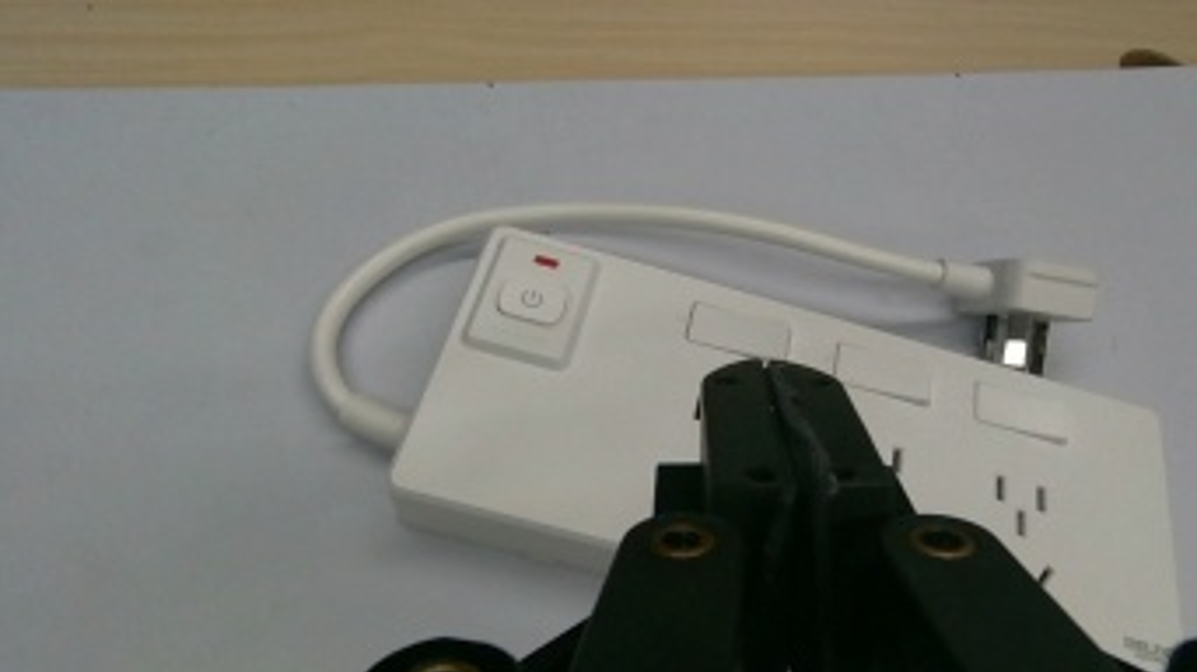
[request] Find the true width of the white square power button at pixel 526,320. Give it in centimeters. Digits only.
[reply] 2.7
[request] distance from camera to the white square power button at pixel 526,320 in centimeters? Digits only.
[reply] 20.5
